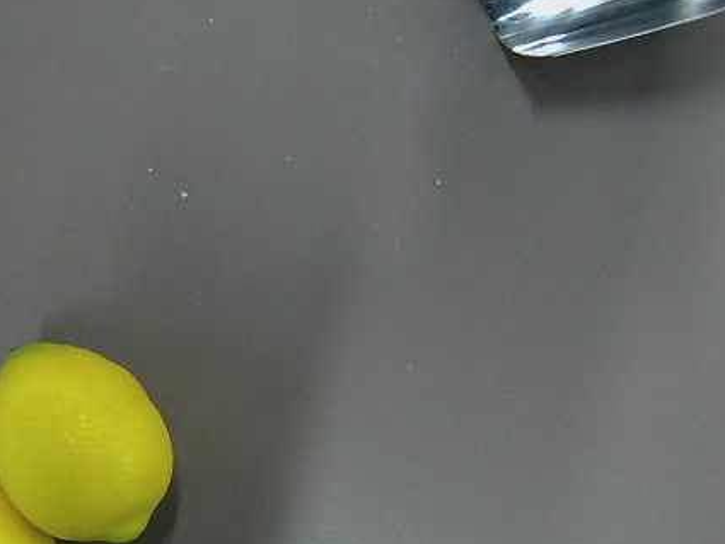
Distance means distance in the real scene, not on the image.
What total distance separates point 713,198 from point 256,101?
220mm

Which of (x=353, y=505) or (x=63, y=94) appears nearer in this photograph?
(x=353, y=505)

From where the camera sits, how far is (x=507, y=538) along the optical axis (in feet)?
1.175

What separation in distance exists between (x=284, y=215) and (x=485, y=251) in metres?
0.096

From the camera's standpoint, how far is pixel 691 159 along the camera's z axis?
1.202 ft

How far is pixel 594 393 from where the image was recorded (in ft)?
1.184

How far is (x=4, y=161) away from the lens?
1.272 ft

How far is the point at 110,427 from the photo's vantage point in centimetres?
31.9

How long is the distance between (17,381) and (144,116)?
13.7 centimetres

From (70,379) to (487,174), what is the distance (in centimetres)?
20.4

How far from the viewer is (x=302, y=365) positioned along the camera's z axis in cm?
37.1

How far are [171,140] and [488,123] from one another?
15.0 centimetres

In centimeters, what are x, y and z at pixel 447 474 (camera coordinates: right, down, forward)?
(4.0, 9.5, 36.2)

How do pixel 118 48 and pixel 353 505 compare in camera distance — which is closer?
pixel 353 505

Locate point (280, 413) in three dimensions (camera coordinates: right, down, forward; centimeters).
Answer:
(-3.8, 6.6, 36.9)

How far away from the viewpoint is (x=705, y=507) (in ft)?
1.159

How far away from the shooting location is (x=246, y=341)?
373 mm

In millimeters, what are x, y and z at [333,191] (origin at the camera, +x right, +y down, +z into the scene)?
(-13, -38, 376)

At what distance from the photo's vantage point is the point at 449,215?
0.372 metres

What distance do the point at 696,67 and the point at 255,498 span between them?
290 millimetres

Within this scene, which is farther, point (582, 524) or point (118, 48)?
point (118, 48)
